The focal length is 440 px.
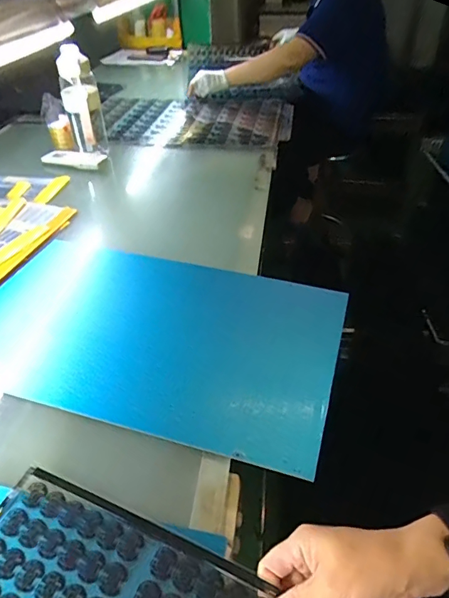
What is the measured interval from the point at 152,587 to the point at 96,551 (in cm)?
5.9

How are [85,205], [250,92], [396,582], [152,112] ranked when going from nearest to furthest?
[396,582] → [85,205] → [152,112] → [250,92]

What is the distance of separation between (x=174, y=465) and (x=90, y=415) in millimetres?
114

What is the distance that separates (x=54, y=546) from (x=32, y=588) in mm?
33

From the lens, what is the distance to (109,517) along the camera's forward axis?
39.9 centimetres

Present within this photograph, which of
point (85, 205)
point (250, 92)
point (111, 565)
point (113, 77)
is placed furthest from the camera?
point (113, 77)

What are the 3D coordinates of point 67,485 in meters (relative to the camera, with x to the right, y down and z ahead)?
(-0.152, 0.180, 0.423)

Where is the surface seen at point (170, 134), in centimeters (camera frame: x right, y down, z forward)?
(-15.5, -47.1, 125.3)

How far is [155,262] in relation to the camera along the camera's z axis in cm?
70.3

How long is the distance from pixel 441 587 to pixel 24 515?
354mm

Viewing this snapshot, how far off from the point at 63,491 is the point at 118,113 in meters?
1.03

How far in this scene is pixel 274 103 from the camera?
3.772ft

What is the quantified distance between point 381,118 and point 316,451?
6.262ft

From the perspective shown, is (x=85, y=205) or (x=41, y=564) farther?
(x=85, y=205)

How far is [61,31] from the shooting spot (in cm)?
90.0

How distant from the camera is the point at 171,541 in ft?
1.25

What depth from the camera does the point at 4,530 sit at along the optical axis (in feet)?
1.29

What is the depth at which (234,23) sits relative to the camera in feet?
6.91

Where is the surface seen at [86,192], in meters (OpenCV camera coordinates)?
(-0.322, -0.249, 1.024)

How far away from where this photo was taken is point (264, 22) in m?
2.13

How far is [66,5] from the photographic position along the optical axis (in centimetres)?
90.9

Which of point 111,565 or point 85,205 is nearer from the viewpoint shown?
point 111,565

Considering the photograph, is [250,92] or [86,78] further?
[250,92]
